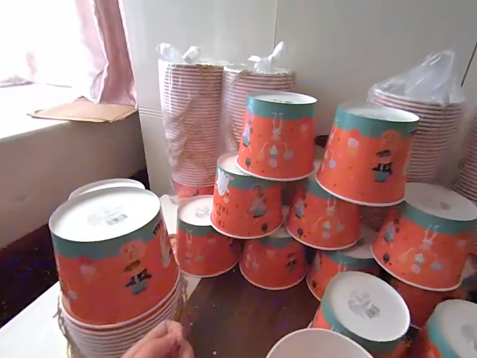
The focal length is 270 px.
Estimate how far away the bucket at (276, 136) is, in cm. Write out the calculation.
Edges: (276, 90), (276, 181)
True size: about 17.4 cm
Size in the image = 181 - 90 = 91 px
Distance from the camera = focal length * true size / size in the image = 270 * 17.4 / 91 = 51.6 cm
